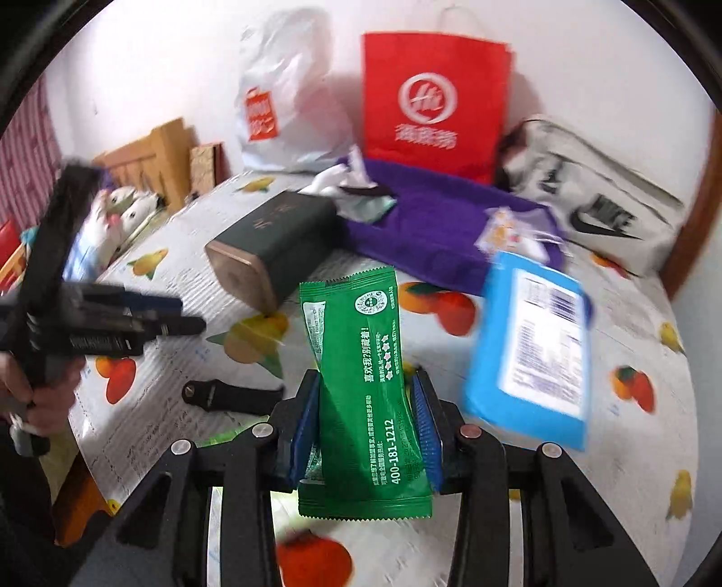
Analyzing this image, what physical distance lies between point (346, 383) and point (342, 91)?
600mm

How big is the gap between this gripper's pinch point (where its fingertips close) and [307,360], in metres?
0.10

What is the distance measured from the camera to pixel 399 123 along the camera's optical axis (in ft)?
1.25

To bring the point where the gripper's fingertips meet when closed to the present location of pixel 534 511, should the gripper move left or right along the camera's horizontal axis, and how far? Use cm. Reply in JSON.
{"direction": "right", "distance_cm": 4.3}

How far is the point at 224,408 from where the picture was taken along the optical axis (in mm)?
183

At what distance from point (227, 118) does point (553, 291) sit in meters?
0.89

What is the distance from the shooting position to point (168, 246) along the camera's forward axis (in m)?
0.33

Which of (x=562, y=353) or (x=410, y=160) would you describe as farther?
(x=410, y=160)

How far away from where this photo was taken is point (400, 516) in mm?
79

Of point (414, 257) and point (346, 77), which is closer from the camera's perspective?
point (414, 257)

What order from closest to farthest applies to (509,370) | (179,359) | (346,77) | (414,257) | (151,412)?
(509,370)
(151,412)
(179,359)
(414,257)
(346,77)

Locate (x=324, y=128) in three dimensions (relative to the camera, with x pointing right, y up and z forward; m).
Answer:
(-0.072, 0.301, 0.398)

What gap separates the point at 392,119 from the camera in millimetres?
380

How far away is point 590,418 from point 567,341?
93 mm

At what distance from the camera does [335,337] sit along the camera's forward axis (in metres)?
0.13

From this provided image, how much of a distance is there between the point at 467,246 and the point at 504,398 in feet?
0.72

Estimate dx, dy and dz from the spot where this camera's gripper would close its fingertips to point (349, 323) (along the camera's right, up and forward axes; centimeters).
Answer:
(-0.9, 2.8, 0.2)

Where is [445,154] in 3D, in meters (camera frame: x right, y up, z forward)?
(0.125, 0.240, 0.381)

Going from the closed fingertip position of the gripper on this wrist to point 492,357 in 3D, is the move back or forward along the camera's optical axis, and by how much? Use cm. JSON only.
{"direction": "forward", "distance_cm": 2.3}

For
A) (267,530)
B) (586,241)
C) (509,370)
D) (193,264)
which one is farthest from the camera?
(586,241)

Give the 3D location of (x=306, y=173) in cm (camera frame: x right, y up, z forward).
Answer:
(-11.3, 24.8, 47.0)

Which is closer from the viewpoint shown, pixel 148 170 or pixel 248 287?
pixel 248 287

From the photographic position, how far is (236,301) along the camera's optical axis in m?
0.26

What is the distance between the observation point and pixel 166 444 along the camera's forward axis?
158 mm

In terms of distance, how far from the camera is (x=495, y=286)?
0.19 m

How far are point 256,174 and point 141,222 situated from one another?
81.6 centimetres

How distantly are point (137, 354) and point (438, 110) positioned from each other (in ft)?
1.50
